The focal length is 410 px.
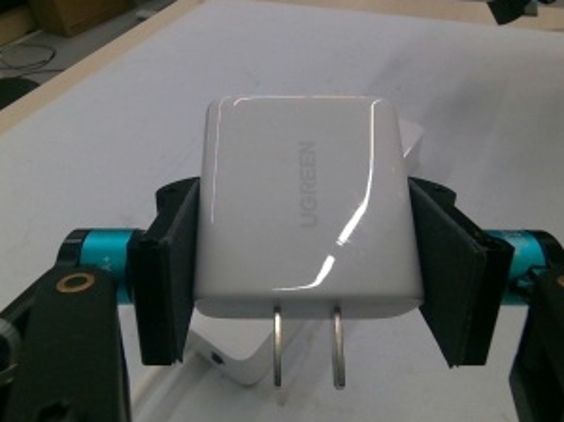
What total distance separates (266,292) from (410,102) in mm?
351

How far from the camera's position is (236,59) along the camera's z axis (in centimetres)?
47.6

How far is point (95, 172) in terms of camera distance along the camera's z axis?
34.1 cm

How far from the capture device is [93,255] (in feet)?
0.264

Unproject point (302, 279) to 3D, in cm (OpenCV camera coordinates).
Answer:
(0.4, 1.5, 8.8)

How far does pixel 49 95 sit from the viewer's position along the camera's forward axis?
0.453m

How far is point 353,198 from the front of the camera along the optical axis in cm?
9.6

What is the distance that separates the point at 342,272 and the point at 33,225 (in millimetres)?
292

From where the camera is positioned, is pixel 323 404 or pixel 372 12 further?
pixel 372 12

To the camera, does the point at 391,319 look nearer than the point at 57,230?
Yes

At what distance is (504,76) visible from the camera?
0.415 meters

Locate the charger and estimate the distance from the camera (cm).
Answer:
(304, 208), 9.5 cm

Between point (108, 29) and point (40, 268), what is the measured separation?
300.5cm

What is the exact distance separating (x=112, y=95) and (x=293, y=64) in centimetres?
20.3

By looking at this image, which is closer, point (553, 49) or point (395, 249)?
point (395, 249)

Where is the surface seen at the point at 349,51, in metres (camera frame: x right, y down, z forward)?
(0.079, -0.186, 0.476)

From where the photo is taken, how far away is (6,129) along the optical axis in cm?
40.3

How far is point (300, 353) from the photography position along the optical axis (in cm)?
21.8
